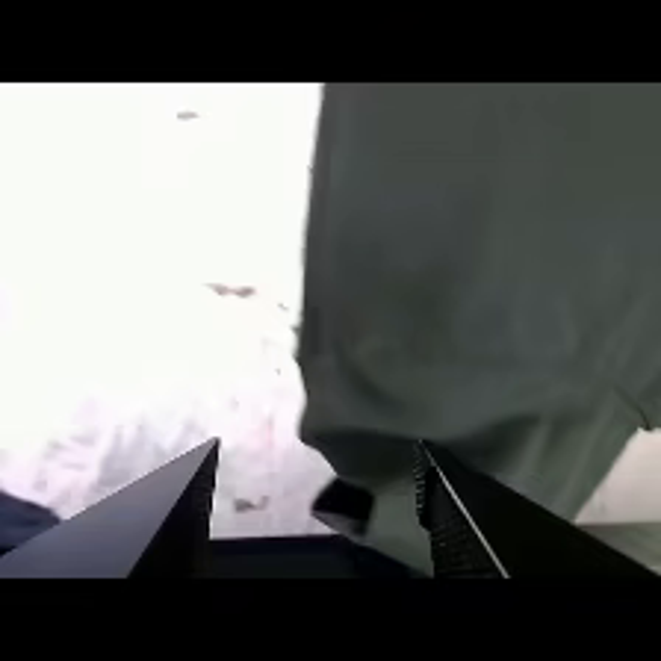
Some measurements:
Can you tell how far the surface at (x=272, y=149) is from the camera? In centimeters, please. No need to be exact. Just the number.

23

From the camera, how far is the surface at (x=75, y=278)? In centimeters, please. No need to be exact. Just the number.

22

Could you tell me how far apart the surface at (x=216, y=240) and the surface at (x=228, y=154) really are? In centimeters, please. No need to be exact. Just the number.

3

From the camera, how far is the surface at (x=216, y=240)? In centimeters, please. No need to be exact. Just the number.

23

